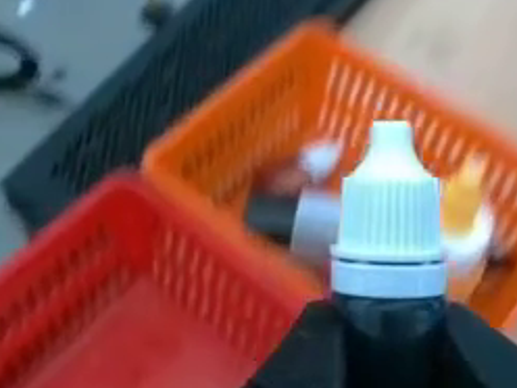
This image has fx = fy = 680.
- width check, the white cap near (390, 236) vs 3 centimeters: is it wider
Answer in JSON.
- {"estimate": false}
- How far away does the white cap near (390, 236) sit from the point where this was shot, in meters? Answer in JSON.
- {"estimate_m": 0.093}
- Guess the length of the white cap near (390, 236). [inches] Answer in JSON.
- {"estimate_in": 1.0}
